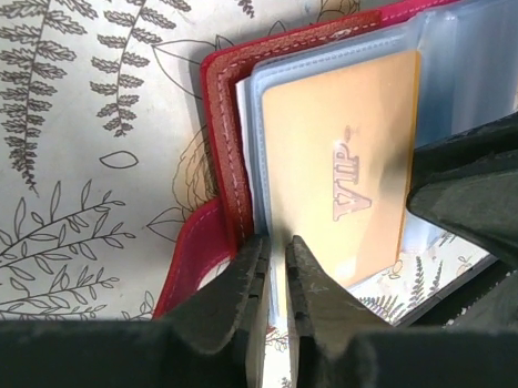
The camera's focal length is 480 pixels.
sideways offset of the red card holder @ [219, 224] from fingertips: Left 1.6 cm.
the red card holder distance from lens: 13.7 cm.
